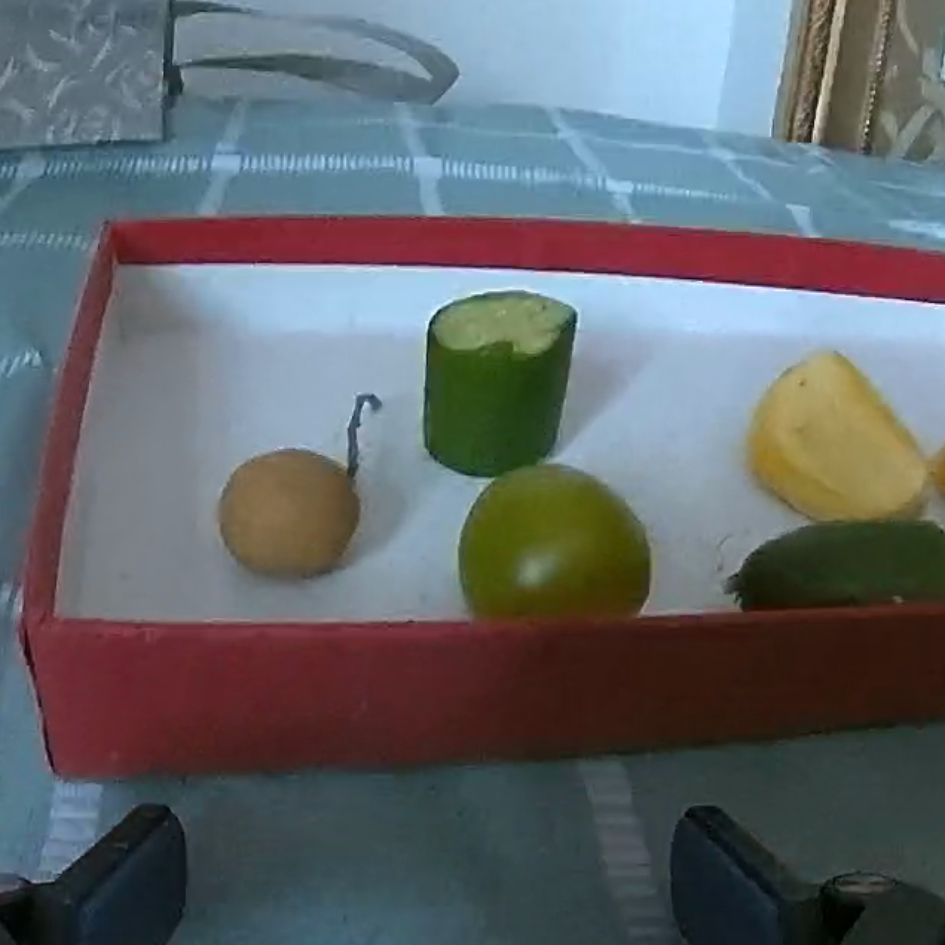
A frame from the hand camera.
- where is the upright cucumber stub at (498, 384) relative to the brown round fruit at (290, 513) in camera left/right, up/down, forward/back terms? (Unit: mm)
= right: 41, up: 31, forward: 38
- Is the brown round fruit at (290, 513) wider than 10 millimeters in width? True or false?
= True
